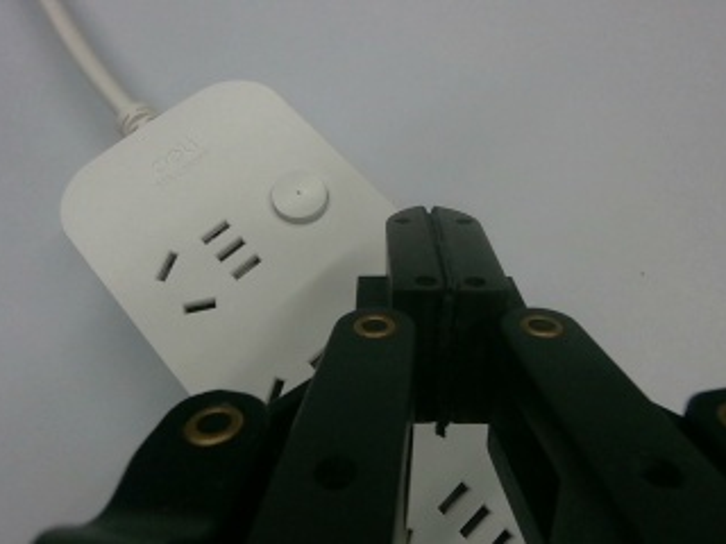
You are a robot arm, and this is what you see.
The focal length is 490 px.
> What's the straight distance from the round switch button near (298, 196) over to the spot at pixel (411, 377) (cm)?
Around 7.4 cm
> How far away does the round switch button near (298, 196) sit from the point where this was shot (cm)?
Around 12.8 cm
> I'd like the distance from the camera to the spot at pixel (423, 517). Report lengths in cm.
Around 10.2 cm
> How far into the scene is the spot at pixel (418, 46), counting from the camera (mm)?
Around 191 mm
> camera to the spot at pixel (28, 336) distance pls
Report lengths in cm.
Around 15.1 cm
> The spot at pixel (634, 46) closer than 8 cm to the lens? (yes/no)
No
